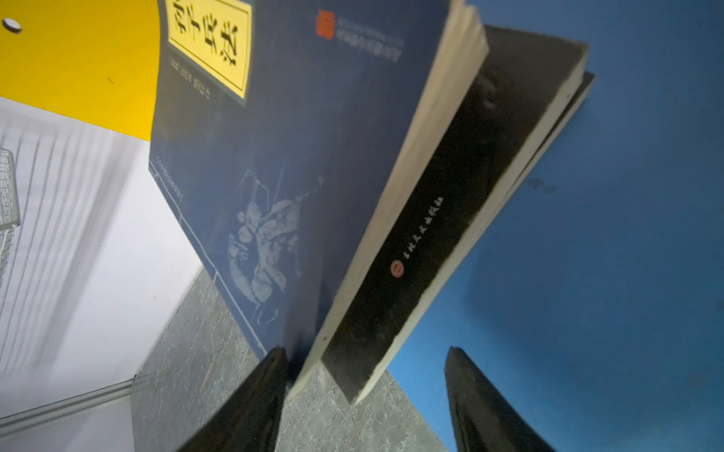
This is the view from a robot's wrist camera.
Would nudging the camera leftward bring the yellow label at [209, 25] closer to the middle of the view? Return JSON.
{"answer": "yes"}

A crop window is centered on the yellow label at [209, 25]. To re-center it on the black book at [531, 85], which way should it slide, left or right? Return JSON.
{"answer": "right"}

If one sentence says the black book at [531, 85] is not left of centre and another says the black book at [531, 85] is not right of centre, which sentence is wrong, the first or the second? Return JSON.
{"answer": "the second"}

